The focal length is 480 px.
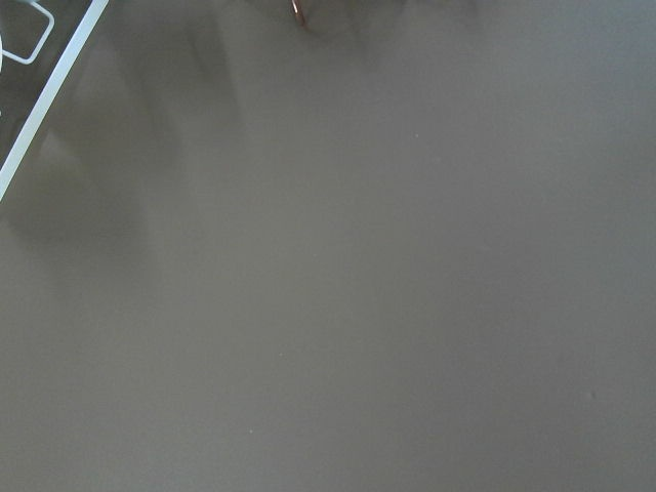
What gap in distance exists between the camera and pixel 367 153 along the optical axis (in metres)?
0.387

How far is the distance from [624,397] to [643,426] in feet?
0.087

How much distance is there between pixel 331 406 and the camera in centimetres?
37.9

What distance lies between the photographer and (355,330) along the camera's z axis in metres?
0.381

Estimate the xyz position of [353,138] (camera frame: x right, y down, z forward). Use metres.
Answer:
(0.020, -0.089, 0.388)

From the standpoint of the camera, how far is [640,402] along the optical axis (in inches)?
14.43

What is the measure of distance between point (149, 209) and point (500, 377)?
0.313m

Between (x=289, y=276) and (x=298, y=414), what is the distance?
110mm

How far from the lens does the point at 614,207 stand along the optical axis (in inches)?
14.75

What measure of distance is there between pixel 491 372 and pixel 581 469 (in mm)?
100

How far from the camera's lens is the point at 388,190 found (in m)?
0.385

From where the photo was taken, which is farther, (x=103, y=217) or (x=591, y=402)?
(x=103, y=217)

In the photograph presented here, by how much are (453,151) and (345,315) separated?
15.8cm

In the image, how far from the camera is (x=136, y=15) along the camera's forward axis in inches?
15.82

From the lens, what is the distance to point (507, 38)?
38.5 centimetres

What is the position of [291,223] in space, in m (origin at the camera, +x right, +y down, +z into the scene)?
(-0.030, -0.020, 0.387)

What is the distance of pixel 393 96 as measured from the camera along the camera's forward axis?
1.272 feet

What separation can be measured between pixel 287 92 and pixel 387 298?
0.187 meters

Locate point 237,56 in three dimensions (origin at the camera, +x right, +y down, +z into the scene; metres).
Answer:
(-0.076, -0.159, 0.396)
